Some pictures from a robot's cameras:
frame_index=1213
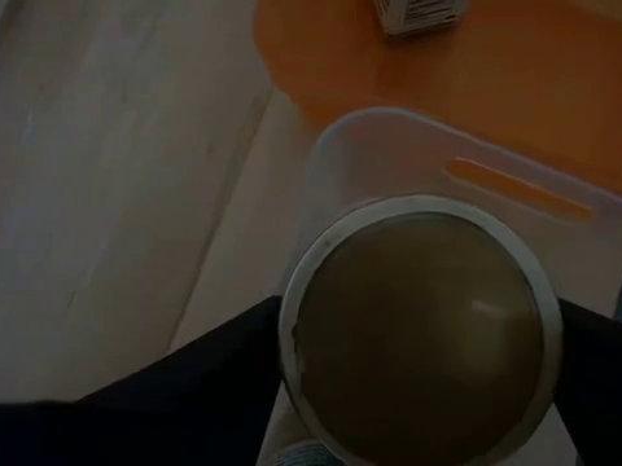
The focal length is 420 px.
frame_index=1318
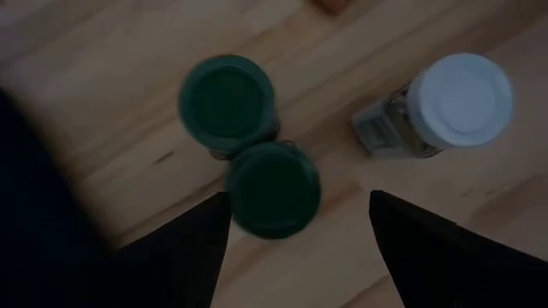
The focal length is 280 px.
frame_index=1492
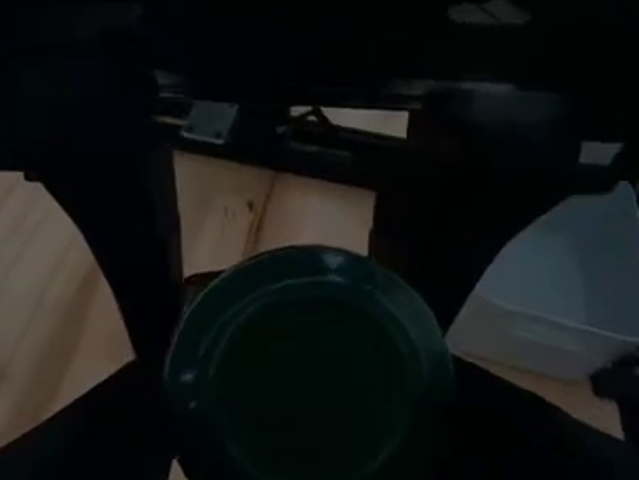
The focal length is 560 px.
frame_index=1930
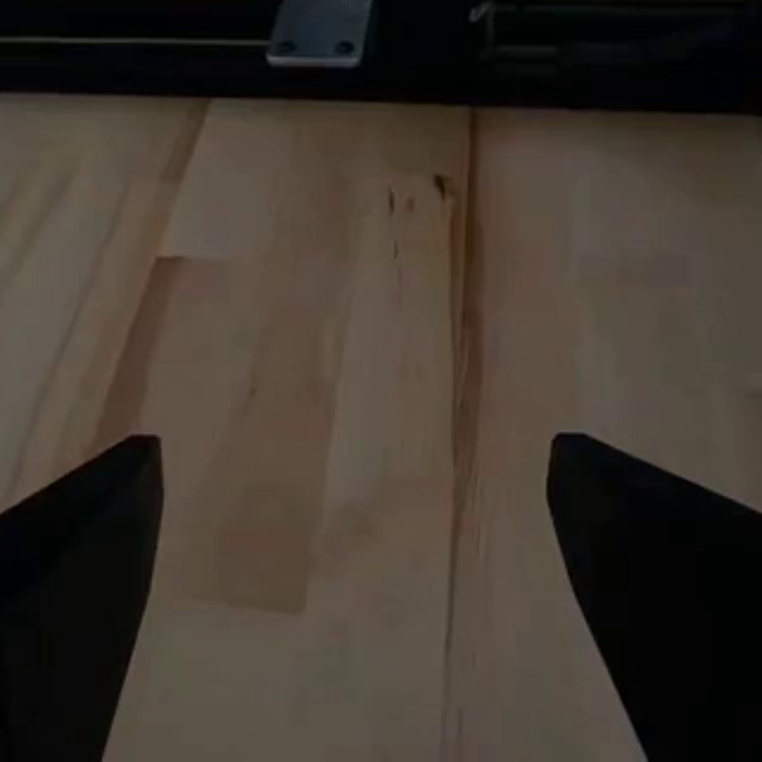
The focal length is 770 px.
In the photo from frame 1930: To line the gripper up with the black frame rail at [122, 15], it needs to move 11.3 cm left.
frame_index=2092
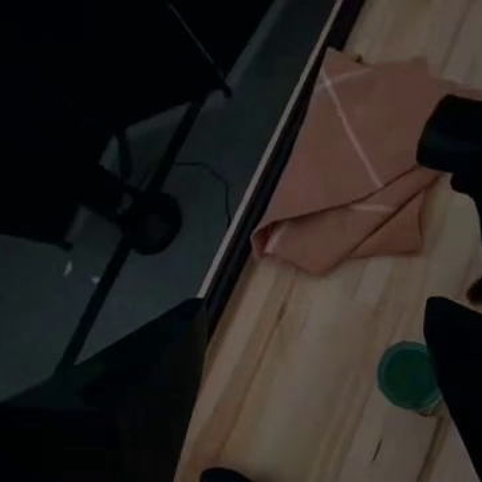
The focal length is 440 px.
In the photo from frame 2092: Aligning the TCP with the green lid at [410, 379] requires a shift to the right.
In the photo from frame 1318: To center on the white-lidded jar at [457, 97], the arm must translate right.
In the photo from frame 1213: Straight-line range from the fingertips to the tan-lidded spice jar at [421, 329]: 2.3 cm.
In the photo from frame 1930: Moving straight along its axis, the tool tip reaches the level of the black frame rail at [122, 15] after 39.8 cm.
